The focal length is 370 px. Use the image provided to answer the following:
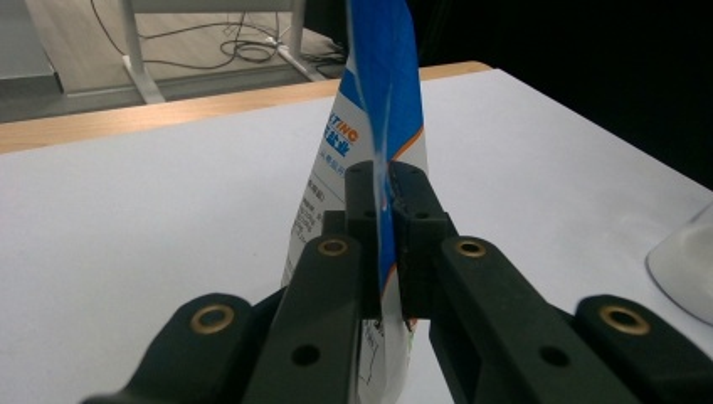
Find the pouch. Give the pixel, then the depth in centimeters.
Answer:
[370, 93], 7.6 centimeters

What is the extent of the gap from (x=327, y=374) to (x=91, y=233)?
9.17 inches

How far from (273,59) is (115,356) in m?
2.02

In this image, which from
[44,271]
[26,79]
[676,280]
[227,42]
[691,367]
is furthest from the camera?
[227,42]

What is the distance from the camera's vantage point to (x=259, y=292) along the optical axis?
8.55 inches

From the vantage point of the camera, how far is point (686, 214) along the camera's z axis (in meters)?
0.40

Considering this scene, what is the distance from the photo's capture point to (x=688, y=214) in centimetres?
39.6

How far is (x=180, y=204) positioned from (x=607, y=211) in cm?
39.3

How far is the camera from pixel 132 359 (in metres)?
0.18

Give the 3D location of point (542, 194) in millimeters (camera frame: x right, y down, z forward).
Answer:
(184, -8, 361)

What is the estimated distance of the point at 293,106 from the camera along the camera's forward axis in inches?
14.98

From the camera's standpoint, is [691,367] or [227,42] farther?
[227,42]

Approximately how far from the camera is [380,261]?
0.274 ft

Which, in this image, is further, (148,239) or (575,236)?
(575,236)

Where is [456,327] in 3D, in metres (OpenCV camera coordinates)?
(0.020, 0.025, 0.073)

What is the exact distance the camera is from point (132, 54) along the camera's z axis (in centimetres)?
147.1

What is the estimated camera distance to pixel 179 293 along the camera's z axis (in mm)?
206
